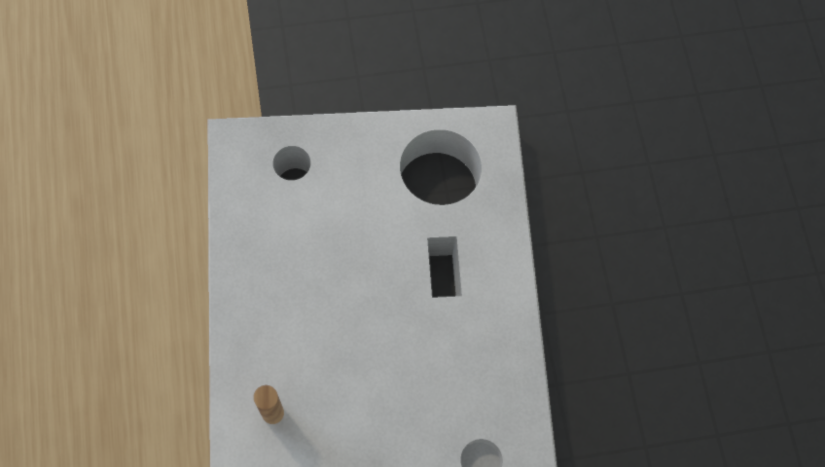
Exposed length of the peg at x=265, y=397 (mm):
22mm
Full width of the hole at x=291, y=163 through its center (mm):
11mm
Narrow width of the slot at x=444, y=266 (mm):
8mm
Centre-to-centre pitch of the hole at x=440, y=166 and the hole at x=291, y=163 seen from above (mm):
43mm
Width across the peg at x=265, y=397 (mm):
6mm
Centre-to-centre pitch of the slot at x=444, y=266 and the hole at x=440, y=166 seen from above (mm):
30mm
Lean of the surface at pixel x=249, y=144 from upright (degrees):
90°
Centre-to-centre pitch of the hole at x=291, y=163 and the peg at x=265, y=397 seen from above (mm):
72mm
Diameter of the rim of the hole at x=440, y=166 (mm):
24mm
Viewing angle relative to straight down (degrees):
20°
